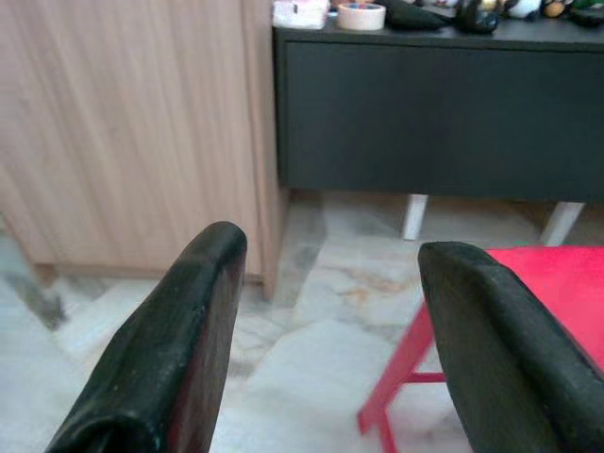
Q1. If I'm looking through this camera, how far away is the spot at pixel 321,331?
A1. 84.5 centimeters

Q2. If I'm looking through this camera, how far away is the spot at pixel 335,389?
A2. 73.9 centimeters

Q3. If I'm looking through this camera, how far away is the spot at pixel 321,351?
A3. 80.6 centimeters

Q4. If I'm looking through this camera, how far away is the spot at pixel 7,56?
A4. 58.9 centimeters

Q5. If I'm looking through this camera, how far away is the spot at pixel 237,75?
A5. 58.8 centimeters

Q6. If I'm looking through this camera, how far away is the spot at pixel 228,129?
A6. 64.4 centimeters

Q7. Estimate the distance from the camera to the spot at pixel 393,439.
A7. 57.0 centimeters

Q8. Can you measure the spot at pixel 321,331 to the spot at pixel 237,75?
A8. 55.2 centimeters

